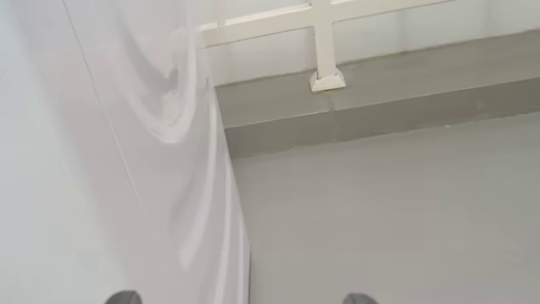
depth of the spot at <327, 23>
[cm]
120.6 cm

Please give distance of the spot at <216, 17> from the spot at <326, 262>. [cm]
68.5 cm

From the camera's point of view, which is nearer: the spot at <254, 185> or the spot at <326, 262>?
The spot at <326, 262>

